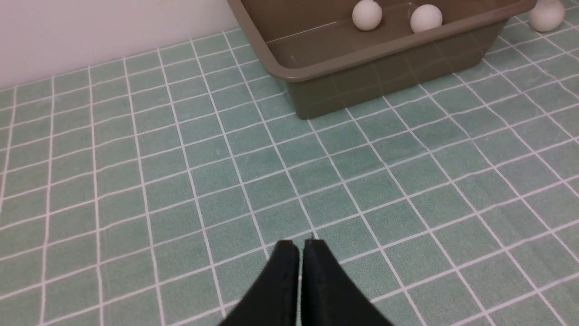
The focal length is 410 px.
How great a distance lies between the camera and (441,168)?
410 millimetres

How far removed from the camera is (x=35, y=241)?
0.374m

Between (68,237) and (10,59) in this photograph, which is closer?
(68,237)

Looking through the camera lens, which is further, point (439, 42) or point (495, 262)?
point (439, 42)

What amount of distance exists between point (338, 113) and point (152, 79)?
24.5 centimetres

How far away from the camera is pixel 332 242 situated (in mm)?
360

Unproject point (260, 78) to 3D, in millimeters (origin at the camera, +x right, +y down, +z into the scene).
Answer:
(-40, -113, 515)

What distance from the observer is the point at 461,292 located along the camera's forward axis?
1.071ft

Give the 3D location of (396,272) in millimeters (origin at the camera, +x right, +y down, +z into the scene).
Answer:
(86, 86, 340)

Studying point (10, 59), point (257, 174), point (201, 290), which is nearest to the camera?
point (201, 290)

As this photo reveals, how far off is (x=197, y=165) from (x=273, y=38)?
0.748 feet

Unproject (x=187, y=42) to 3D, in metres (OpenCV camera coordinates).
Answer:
(-0.147, -0.176, 0.576)

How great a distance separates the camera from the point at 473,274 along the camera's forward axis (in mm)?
336

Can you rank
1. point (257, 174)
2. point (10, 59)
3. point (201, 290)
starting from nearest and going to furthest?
point (201, 290), point (257, 174), point (10, 59)

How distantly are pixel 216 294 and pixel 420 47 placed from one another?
30.9 centimetres

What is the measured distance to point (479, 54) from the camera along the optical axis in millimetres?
481

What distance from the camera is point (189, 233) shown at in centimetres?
37.2

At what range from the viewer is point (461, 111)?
0.464 m

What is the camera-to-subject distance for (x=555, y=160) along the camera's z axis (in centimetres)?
41.3

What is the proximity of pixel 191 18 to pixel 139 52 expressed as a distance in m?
0.086

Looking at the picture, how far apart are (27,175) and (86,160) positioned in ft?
0.194

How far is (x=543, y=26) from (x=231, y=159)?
0.449m

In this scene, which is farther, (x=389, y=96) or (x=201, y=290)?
(x=389, y=96)
